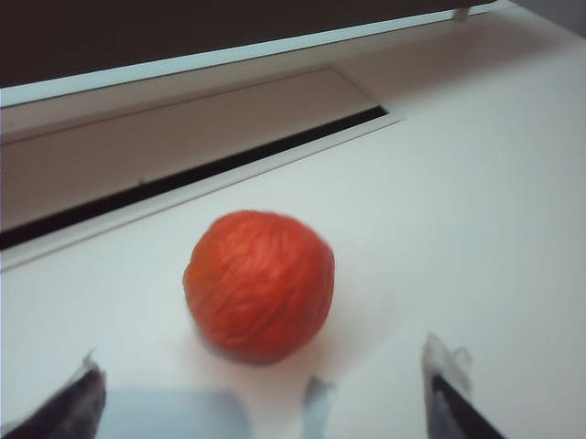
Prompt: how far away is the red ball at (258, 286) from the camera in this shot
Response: 17.3 centimetres

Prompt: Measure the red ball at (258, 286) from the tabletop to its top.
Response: 7.3 centimetres

